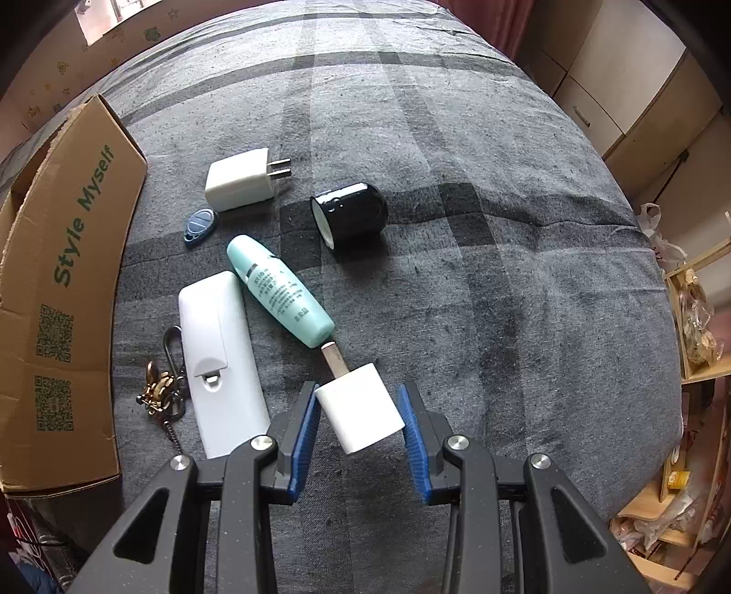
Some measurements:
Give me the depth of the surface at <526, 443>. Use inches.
6 in
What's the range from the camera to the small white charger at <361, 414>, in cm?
10 cm
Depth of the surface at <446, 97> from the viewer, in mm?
231 mm
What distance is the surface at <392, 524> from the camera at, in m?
0.13 m
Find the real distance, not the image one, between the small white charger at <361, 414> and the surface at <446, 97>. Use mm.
323 mm
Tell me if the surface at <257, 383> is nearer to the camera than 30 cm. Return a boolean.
true
